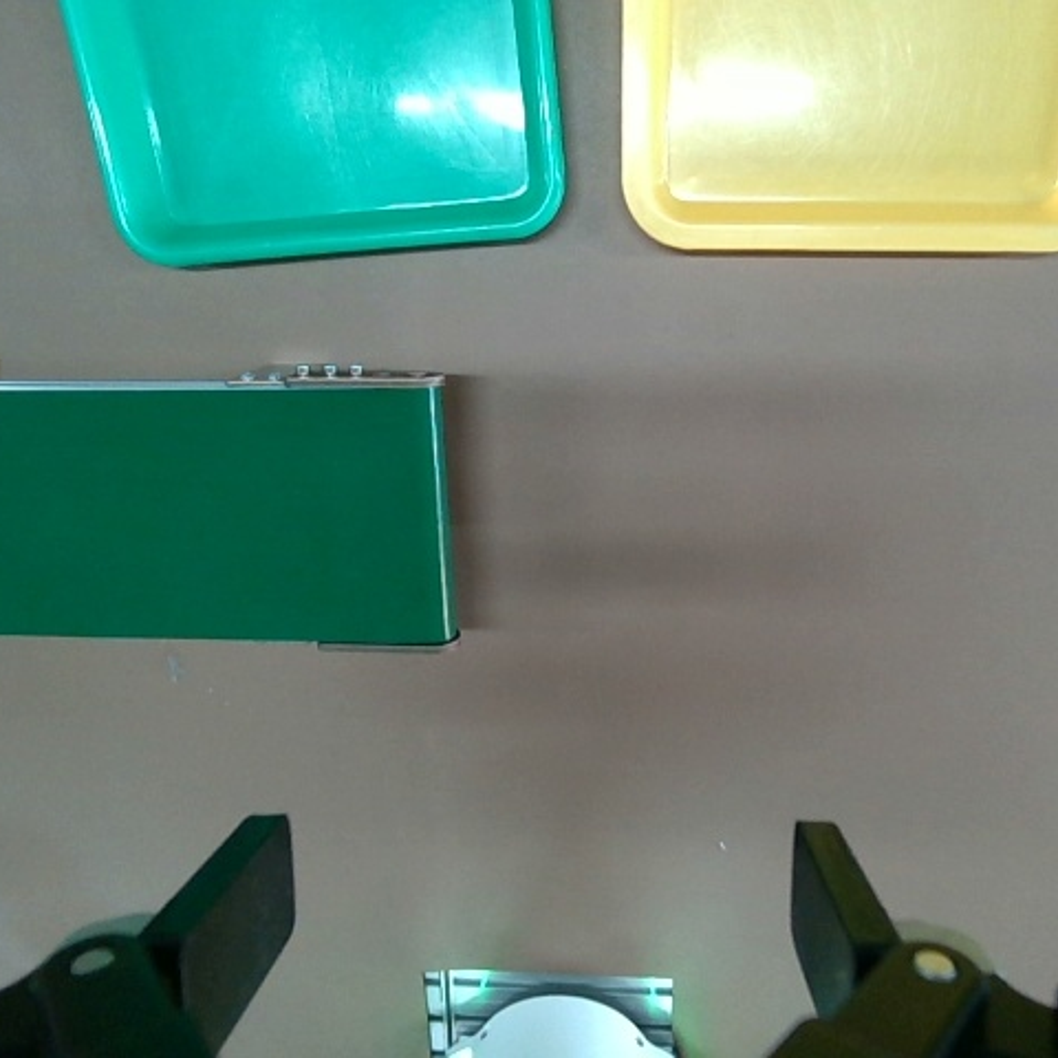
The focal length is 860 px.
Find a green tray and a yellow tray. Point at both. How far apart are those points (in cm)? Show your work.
Green tray: pixel (265, 126), depth ≈ 47.4 cm
Yellow tray: pixel (918, 126), depth ≈ 45.8 cm
Gap in the image plane ≈ 36.0 cm
Depth gap = 47.4 − 45.8 = 1.6 cm
Distance = √(gap in the image plane² + depth gap²) = √(36.0² + 1.6²) = 36.0 cm
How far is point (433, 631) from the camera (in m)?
0.50
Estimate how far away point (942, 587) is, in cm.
54.8
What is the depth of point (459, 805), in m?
0.62
